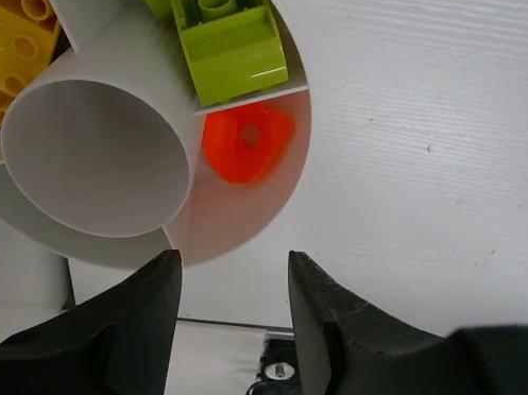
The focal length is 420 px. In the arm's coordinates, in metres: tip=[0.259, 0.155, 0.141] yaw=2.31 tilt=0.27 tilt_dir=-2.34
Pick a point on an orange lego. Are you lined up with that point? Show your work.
Orange lego: at (7, 29)
Going straight down, the gripper lands at: (239, 157)
Gap right in the picture ~ -0.079 m
Gap up in the picture ~ 0.069 m
Picture right, in the arm's axes = (cos(yaw), sin(yaw)) = (cos(2.31), sin(2.31)) = (-0.674, 0.739)
Picture up, in the arm's axes = (-sin(yaw), cos(yaw)) = (-0.739, -0.674)
Move = gap right * picture right + gap up * picture up = -0.079 * (-0.674, 0.739) + 0.069 * (-0.739, -0.674) = (0.002, -0.105) m
Goal = tip + move = (0.259, 0.155) + (0.002, -0.105) = (0.261, 0.050) m
Distance to move = sqrt(0.002**2 + (-0.105)**2) = 0.105 m
Lined up (within 0.02 m)? 0.105 >= 0.02, so no
